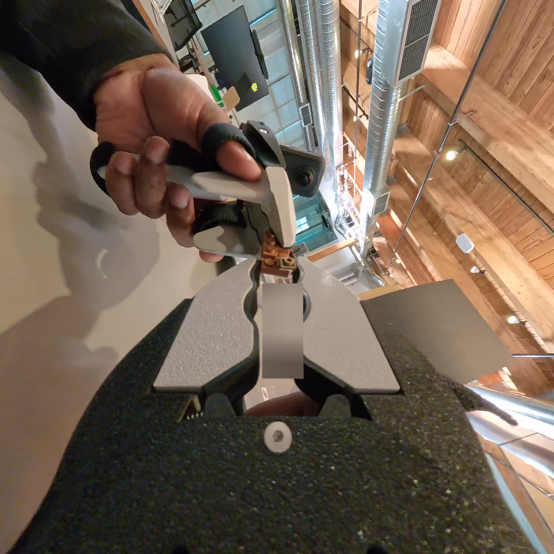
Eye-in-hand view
Work out how far point x=447, y=194 is from the camera's viewpoint. Use a full sentence. The camera depth at point x=447, y=194 is 3.4 m.
Work out how far point x=466, y=191 is from the camera's viewpoint. Use a full sentence. The camera depth at point x=466, y=191 is 3.4 m.
Work out how far point x=502, y=127 is from the camera's viewpoint. Use a full sentence. The camera depth at point x=502, y=127 is 2.2 m.
Work out how far point x=147, y=26 is from the camera's viewpoint. Use a full sentence. The camera depth at point x=147, y=26 is 1.3 m.
Work out how far point x=437, y=313 is from the camera's viewpoint. Use a full sentence. The camera depth at point x=437, y=313 is 0.7 m.
